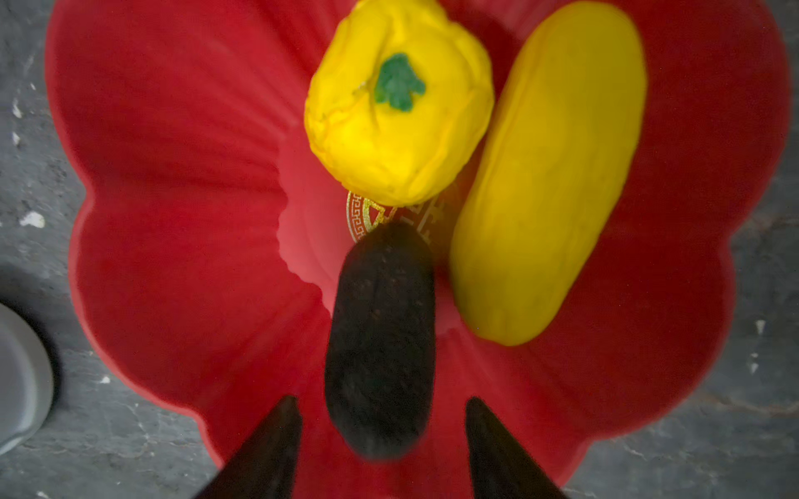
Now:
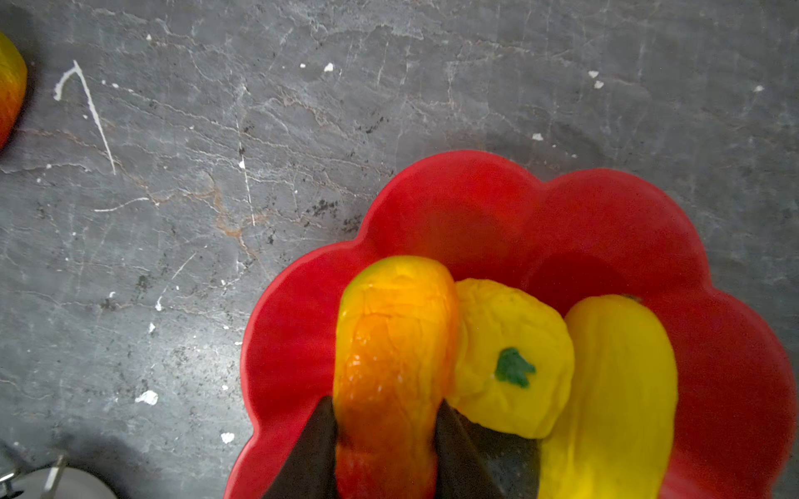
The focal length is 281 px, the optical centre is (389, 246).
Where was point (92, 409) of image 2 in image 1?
out of view
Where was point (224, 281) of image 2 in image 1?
hidden
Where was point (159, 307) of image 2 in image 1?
[18, 113]
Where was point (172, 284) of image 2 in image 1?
[25, 82]
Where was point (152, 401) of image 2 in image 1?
[40, 223]
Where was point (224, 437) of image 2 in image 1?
hidden
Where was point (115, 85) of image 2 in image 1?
out of view
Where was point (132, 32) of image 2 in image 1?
out of view
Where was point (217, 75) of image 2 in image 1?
out of view
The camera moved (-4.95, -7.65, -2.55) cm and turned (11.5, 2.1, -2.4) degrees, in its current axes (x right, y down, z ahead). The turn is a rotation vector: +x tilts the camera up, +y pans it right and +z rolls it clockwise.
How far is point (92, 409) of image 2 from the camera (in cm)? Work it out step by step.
In image 1: out of view, so can't triangulate
Estimated depth ≈ 16.6 cm
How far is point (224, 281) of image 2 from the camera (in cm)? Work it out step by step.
In image 1: hidden, so can't triangulate
Estimated depth ≈ 16.9 cm
